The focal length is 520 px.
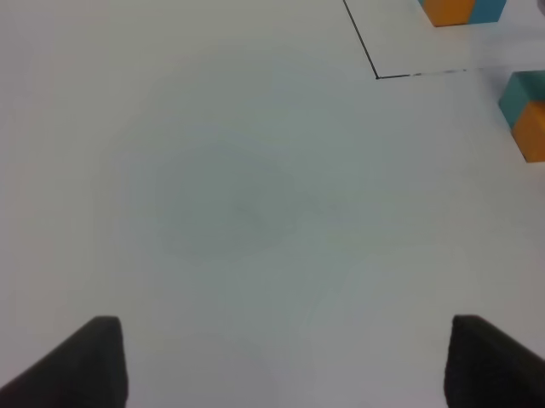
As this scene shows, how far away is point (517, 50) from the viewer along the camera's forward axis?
1.836ft

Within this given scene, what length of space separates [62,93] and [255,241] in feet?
0.86

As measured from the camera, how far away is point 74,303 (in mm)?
386

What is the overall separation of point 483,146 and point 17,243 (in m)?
0.41

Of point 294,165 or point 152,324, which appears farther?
point 294,165

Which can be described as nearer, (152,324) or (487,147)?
(152,324)

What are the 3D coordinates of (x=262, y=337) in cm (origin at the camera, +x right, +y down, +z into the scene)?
(-0.6, 9.7, 37.0)

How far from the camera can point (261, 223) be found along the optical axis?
0.43m

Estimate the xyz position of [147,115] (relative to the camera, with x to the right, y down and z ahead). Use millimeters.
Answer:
(-120, -83, 502)

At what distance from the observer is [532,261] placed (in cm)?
40.7

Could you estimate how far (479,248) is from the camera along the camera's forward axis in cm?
41.4

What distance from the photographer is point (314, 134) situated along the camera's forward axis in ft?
1.60

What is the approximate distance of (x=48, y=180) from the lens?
1.491 ft

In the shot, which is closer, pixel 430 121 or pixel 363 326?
pixel 363 326

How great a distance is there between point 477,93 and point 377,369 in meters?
0.31

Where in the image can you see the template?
(460,9)

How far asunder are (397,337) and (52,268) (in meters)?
0.26

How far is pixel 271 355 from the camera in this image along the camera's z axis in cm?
36.2
